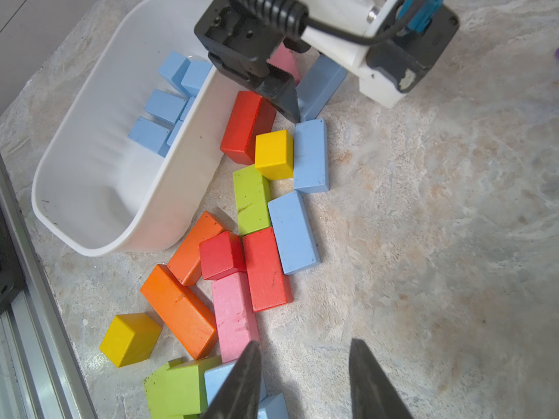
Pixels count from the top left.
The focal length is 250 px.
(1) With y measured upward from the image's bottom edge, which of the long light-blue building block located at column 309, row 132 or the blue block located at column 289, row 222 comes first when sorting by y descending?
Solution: the long light-blue building block
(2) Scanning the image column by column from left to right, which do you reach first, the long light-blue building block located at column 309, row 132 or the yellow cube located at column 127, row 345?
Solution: the yellow cube
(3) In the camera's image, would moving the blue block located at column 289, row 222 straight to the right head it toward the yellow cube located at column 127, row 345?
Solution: no
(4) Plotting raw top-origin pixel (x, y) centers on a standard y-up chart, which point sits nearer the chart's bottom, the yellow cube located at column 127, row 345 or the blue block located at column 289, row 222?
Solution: the blue block
